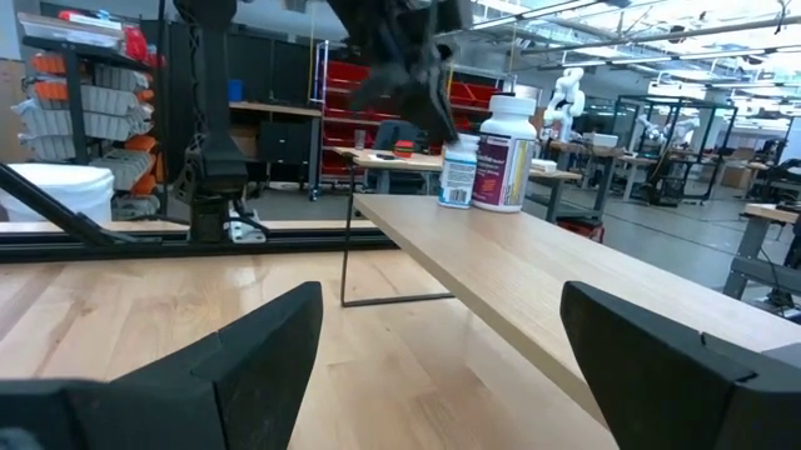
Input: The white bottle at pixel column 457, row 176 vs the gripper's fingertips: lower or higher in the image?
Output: Higher.
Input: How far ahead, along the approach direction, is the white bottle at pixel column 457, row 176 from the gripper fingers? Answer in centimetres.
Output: 34.6 centimetres.
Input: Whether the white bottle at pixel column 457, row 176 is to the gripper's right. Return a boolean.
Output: True
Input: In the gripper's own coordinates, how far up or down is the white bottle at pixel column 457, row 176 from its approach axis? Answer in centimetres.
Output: 5.2 centimetres down.
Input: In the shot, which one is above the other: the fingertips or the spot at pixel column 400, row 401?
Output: The fingertips.
